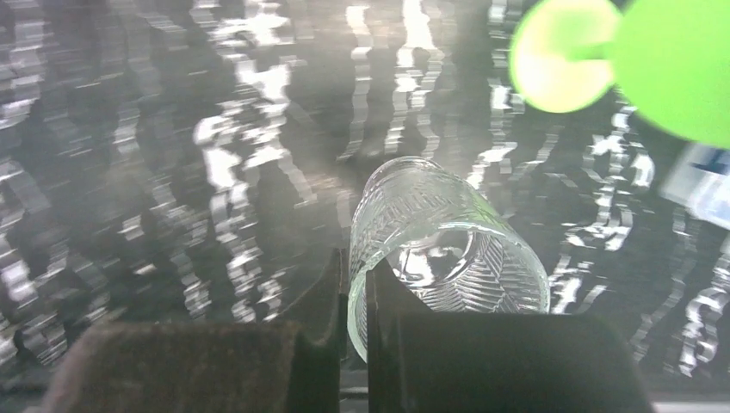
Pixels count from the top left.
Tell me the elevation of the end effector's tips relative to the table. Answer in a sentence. I'd estimate 0.129 metres.
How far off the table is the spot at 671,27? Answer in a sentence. Its height is 0.127 metres.
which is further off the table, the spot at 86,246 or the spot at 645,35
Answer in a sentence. The spot at 645,35 is higher.
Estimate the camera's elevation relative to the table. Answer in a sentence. The camera is at 0.263 metres.
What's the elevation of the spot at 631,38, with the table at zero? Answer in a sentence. It's 0.102 metres up.
